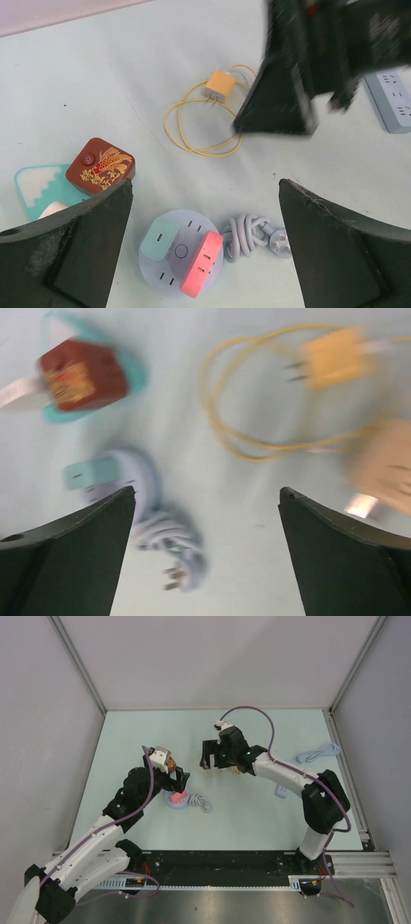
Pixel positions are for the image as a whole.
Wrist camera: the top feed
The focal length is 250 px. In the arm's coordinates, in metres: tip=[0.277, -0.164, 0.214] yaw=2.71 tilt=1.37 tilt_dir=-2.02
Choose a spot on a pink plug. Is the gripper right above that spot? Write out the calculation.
Pink plug: at (202, 266)
Spot straight below the gripper: (196, 238)
Gap right in the image ≈ 0.004 m
Gap up in the image ≈ -0.035 m
Image right, in the arm's axes = (cos(yaw), sin(yaw)) = (cos(2.71), sin(2.71)) = (-0.908, 0.418)
Image up, in the arm's axes = (-sin(yaw), cos(yaw)) = (-0.418, -0.908)
Move = gap right × image right + gap up × image up = 0.004 × (-0.908, 0.418) + (-0.035) × (-0.418, -0.908) = (0.011, 0.033) m
Goal = tip + move = (0.277, -0.164) + (0.011, 0.033) = (0.288, -0.131) m
Distance to move = √(0.011² + 0.033²) = 0.035 m
Lined up (within 0.02 m)? 0.035 ≥ 0.02, so no
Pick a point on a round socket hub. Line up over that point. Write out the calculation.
Round socket hub: at (180, 252)
Spot straight below the gripper: (196, 238)
Gap right in the image ≈ -0.018 m
Gap up in the image ≈ -0.016 m
Image right, in the arm's axes = (cos(yaw), sin(yaw)) = (cos(2.71), sin(2.71)) = (-0.908, 0.418)
Image up, in the arm's axes = (-sin(yaw), cos(yaw)) = (-0.418, -0.908)
Move = gap right × image right + gap up × image up = -0.018 × (-0.908, 0.418) + (-0.016) × (-0.418, -0.908) = (0.023, 0.007) m
Goal = tip + move = (0.277, -0.164) + (0.023, 0.007) = (0.300, -0.157) m
Distance to move = √(0.023² + 0.007²) = 0.024 m
Lined up already (within 0.02 m)? 0.024 ≥ 0.02, so no
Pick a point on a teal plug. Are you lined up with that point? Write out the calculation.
Teal plug: at (158, 237)
Spot straight below the gripper: (196, 238)
Gap right in the image ≈ -0.040 m
Gap up in the image ≈ -0.006 m
Image right, in the arm's axes = (cos(yaw), sin(yaw)) = (cos(2.71), sin(2.71)) = (-0.908, 0.418)
Image up, in the arm's axes = (-sin(yaw), cos(yaw)) = (-0.418, -0.908)
Move = gap right × image right + gap up × image up = -0.040 × (-0.908, 0.418) + (-0.006) × (-0.418, -0.908) = (0.039, -0.011) m
Goal = tip + move = (0.277, -0.164) + (0.039, -0.011) = (0.316, -0.175) m
Distance to move = √(0.039² + (-0.011)²) = 0.041 m
Lined up (within 0.02 m)? 0.041 ≥ 0.02, so no
